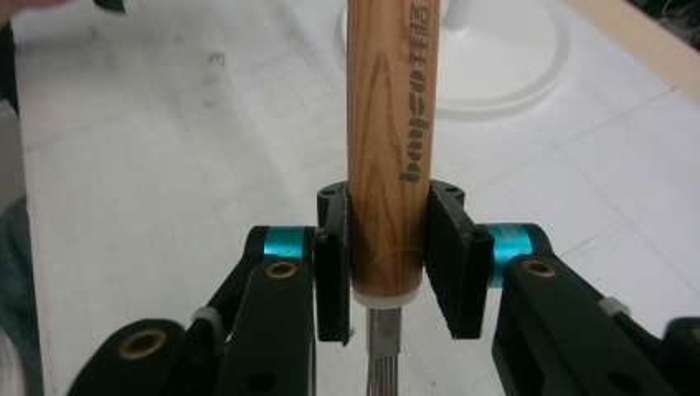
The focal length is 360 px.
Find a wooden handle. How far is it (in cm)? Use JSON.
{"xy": [392, 25], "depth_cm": 8.0}
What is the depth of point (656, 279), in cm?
22.7
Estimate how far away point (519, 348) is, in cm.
6.6
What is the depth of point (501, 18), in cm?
33.2
